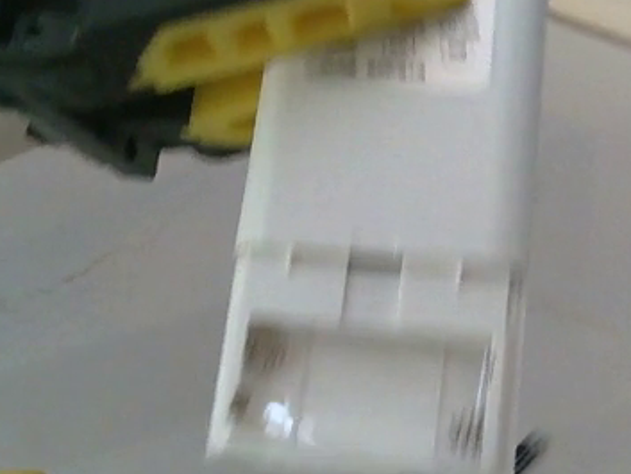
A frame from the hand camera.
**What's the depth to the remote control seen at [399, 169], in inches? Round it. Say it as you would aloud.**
Five inches

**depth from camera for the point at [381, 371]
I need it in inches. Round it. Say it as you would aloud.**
Five inches

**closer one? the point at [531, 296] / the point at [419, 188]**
The point at [419, 188]

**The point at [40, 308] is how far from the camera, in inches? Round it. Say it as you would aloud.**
Nineteen inches

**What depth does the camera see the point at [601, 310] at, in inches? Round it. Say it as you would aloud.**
Fifteen inches

